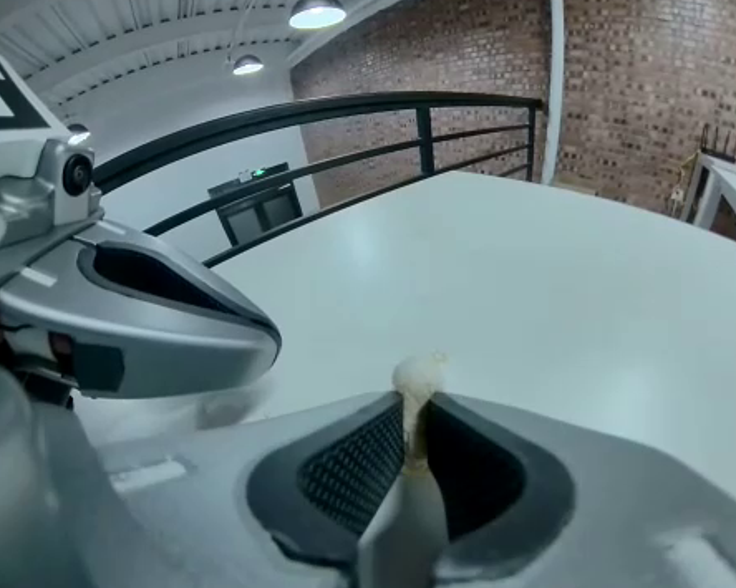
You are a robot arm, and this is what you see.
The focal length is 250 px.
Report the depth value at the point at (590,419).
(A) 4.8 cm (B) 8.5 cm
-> (B)
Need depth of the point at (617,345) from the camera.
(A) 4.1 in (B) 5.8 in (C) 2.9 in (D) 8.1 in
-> (A)
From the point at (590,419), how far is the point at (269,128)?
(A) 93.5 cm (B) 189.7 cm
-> (A)
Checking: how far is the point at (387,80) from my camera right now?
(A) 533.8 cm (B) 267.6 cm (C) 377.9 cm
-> (B)
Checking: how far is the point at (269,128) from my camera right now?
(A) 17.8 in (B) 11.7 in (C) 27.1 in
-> (C)
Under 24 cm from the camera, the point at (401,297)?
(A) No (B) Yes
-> (B)
